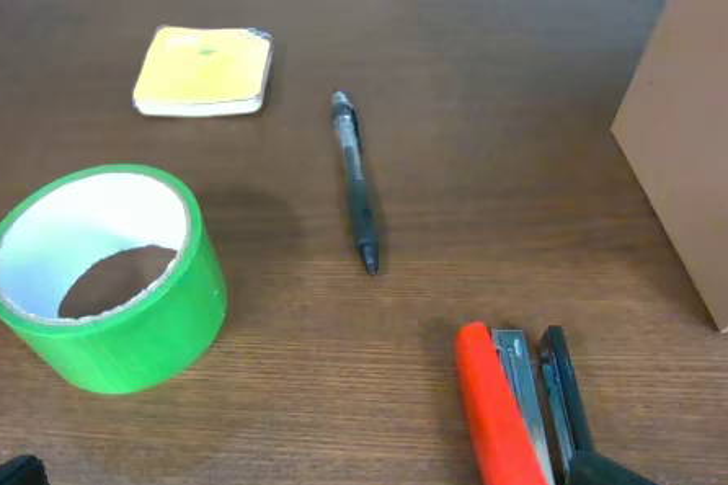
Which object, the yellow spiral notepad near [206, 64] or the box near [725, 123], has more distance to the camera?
The yellow spiral notepad
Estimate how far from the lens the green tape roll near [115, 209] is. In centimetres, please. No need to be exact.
25 cm
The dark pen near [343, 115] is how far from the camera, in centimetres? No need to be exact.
31 cm
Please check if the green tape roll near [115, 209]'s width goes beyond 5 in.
No
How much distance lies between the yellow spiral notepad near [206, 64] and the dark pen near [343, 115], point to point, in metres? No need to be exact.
0.11 m
